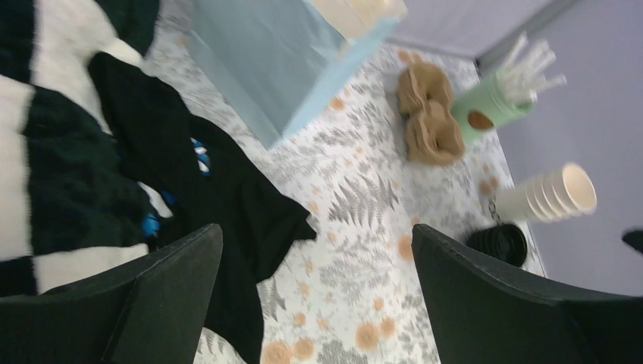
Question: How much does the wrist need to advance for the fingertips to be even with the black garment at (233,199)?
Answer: about 19.7 centimetres

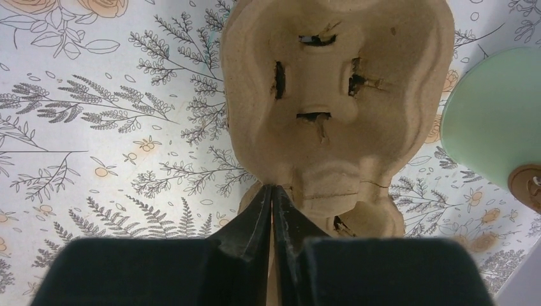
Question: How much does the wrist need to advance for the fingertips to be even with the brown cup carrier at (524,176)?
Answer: about 1.7 centimetres

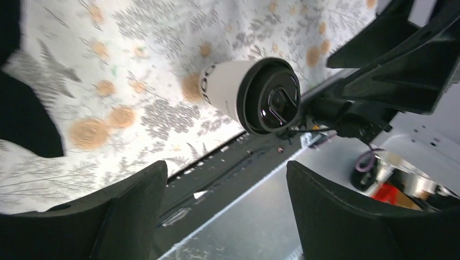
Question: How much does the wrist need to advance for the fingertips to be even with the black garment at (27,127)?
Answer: about 6.3 centimetres

